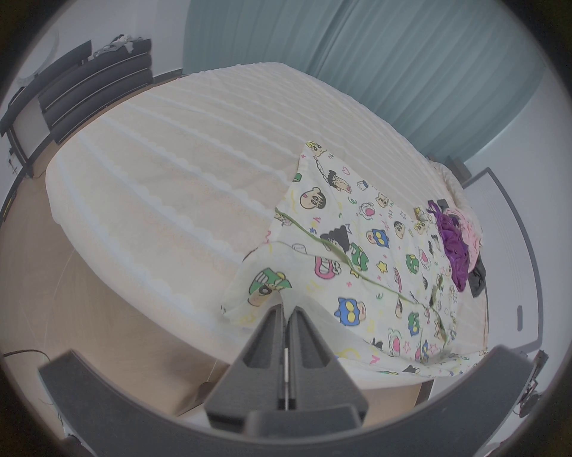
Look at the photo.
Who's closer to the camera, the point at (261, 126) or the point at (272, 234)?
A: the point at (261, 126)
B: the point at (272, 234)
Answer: B
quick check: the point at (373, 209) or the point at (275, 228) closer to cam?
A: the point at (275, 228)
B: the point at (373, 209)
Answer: A
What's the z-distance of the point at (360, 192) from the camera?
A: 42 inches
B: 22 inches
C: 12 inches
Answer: C
